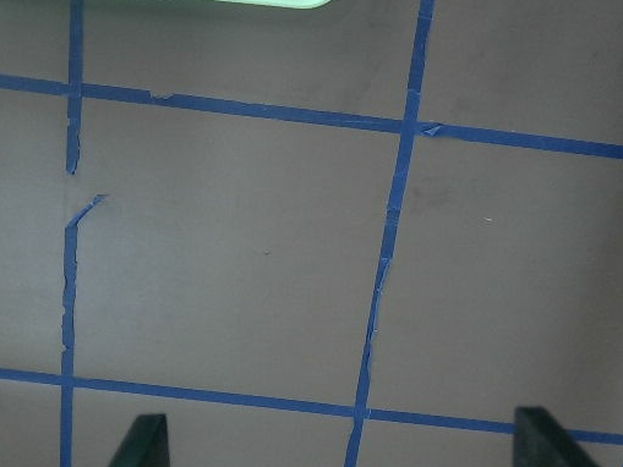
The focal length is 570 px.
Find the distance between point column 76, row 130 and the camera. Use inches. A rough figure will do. 16
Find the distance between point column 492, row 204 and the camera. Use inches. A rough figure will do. 17
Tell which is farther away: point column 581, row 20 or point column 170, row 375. point column 170, row 375
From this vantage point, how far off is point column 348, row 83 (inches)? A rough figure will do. 16
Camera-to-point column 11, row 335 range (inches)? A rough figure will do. 18
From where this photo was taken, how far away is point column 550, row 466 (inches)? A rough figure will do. 5
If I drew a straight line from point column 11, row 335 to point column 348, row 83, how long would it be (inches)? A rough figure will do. 13
